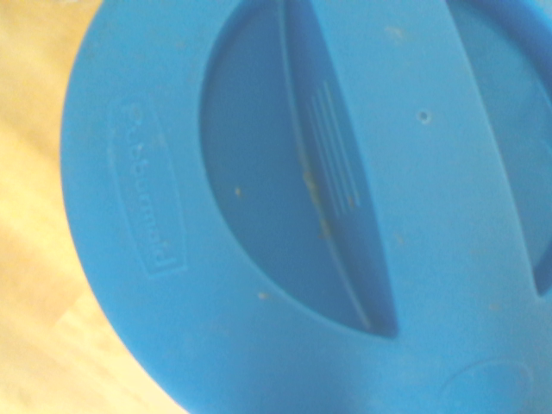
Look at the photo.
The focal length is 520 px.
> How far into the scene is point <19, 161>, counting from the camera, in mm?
389 mm
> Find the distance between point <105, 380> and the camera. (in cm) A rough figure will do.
44 cm
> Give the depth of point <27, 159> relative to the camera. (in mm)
390 mm
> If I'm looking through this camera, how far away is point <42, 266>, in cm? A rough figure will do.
41 cm
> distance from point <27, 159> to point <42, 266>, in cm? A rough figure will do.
8 cm
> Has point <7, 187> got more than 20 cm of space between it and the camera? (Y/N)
Y
